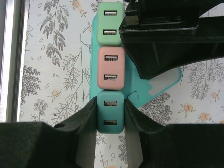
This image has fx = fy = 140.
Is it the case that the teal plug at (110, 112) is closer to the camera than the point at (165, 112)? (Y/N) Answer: Y
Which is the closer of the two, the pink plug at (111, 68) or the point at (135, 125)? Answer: point at (135, 125)
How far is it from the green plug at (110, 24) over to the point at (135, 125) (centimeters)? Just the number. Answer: 9.6
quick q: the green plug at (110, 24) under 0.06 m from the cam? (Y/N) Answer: N
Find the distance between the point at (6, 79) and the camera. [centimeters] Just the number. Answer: 18.5
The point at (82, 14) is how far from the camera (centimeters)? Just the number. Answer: 19.9
